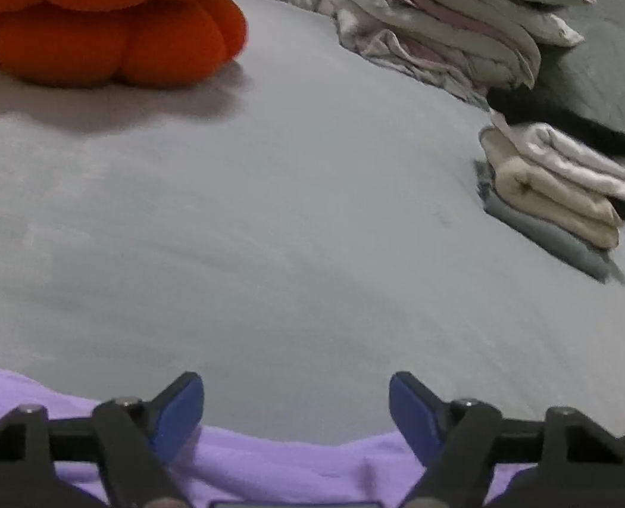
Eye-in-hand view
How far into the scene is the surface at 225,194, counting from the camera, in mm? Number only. 305
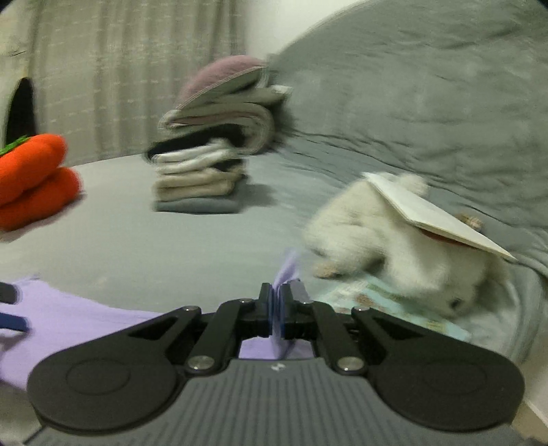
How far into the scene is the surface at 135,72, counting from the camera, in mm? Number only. 1750
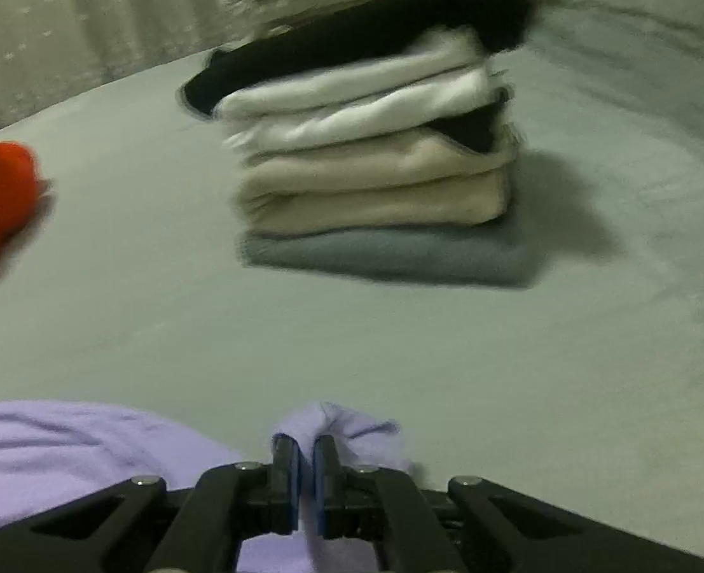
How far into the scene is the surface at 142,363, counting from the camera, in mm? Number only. 273
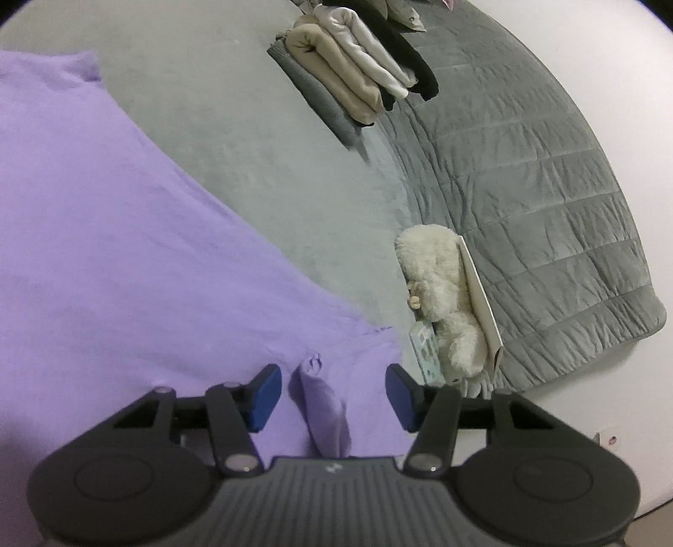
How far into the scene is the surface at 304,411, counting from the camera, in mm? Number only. 162
